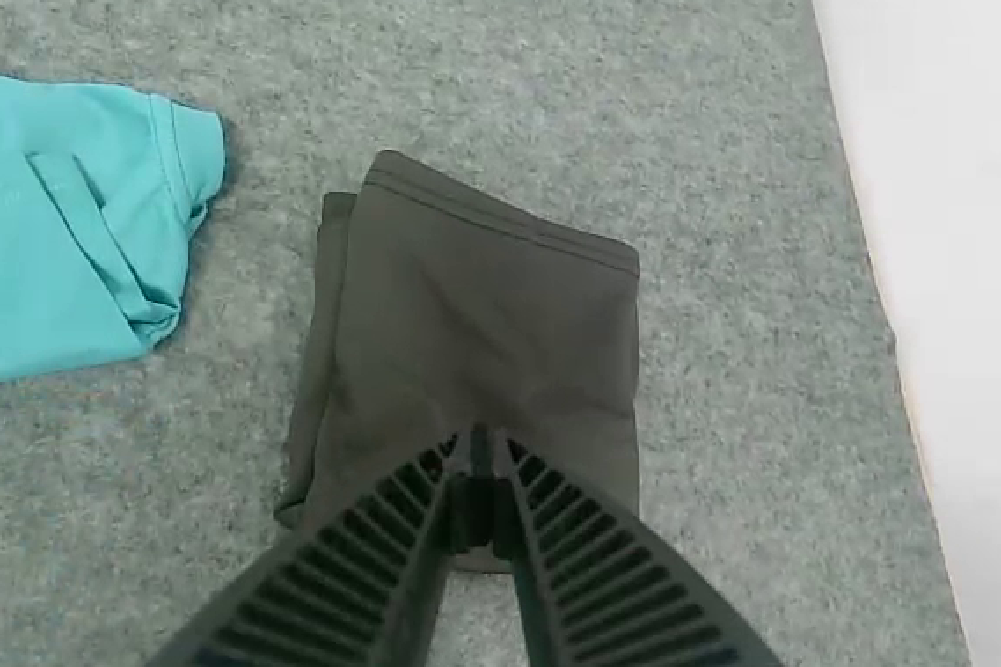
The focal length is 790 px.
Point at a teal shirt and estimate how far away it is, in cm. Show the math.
Location: (90, 178)
Edges: (94, 85), (94, 363)
Size in pixels = 363 - 85 = 278 px
True size: about 11.7 cm
Distance from the camera = focal length * true size / size in pixels = 790 * 11.7 / 278 = 33.2 cm
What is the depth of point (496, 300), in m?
0.378
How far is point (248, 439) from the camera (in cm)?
33.1
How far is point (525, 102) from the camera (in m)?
0.453
